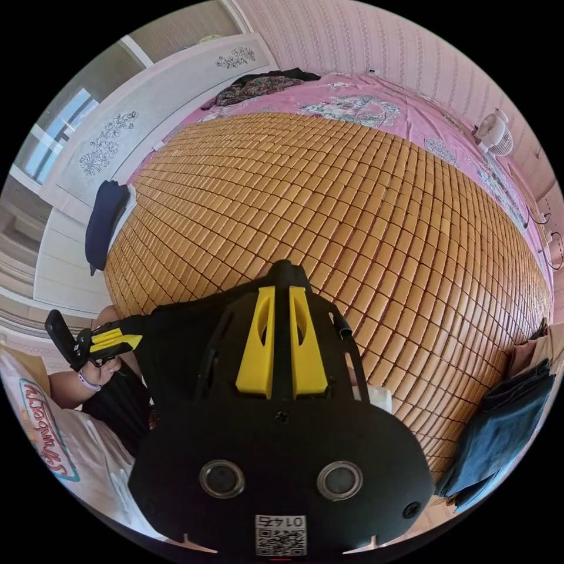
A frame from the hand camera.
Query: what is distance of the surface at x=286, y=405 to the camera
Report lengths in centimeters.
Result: Approximately 4.7 centimeters.
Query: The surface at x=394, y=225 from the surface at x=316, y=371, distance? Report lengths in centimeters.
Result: Around 26.0 centimeters.
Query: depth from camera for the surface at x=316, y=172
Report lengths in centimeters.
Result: 26.8 centimeters or so.
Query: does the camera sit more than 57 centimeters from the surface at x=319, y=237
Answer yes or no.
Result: no
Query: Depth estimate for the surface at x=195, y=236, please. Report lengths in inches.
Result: 11.5 inches, roughly.
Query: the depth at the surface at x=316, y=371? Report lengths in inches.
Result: Close to 2.5 inches.
